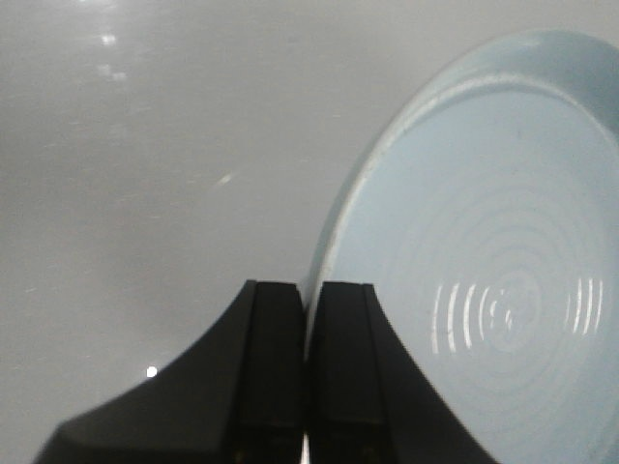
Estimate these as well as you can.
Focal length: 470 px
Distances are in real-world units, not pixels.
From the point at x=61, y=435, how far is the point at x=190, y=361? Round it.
2 centimeters.

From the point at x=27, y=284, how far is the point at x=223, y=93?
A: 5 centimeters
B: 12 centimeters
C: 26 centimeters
B

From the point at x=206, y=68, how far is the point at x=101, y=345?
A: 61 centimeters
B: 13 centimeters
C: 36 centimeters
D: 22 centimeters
B

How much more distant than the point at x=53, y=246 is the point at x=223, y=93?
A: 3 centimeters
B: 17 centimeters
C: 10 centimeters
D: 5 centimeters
A

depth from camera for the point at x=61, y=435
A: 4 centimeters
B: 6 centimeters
B

